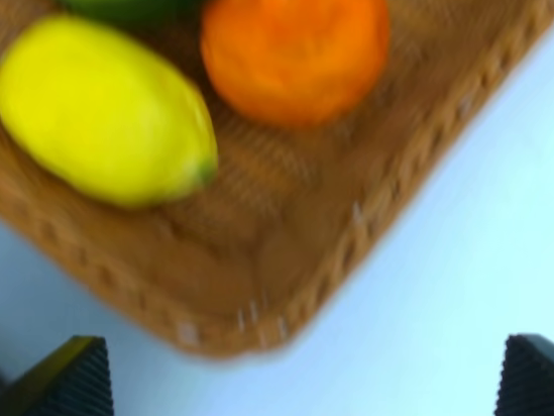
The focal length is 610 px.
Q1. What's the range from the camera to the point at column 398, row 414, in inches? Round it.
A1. ~11 in

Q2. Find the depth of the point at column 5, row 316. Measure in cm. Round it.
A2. ~28 cm

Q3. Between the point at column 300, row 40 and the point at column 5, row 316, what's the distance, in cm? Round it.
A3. ~18 cm

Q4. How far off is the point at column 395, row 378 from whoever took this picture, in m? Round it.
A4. ~0.27 m

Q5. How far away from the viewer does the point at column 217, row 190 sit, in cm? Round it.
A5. ~27 cm

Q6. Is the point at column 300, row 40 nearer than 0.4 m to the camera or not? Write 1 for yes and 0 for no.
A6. 1

